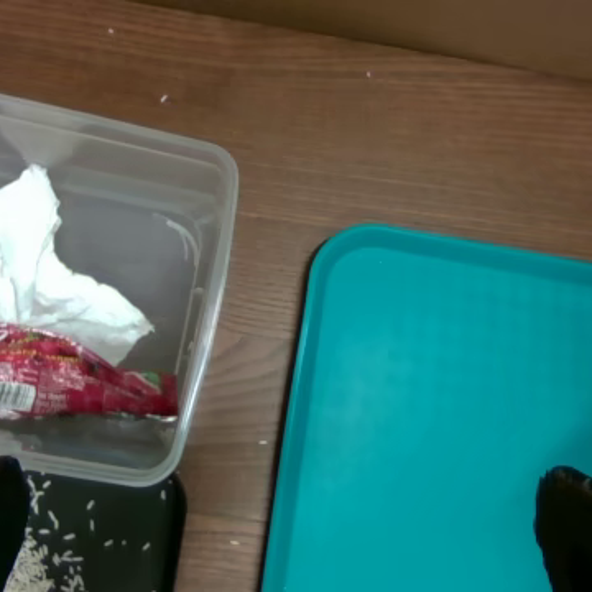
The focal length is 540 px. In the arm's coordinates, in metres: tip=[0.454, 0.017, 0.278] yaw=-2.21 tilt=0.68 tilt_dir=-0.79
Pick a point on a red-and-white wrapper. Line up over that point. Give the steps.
Red-and-white wrapper: pixel (32, 375)
Where the gripper would land: (230, 431)
Offset right in the picture ≈ -0.124 m
Offset up in the picture ≈ 0.033 m
Picture right, in the arm's axes = (cos(yaw), sin(yaw)) = (cos(-2.21), sin(-2.21)) = (-0.597, -0.803)
Picture up, in the arm's axes = (-sin(yaw), cos(yaw)) = (0.803, -0.597)
Move = offset right × picture right + offset up × picture up = -0.124 × (-0.597, -0.803) + 0.033 × (0.803, -0.597) = (0.101, 0.080) m
Target = tip + move = (0.454, 0.017) + (0.101, 0.080) = (0.555, 0.097) m
Distance to move = √(0.101² + 0.080²) = 0.129 m
Lined up to begin with (within 0.02 m)? 0.129 ≥ 0.02, so no
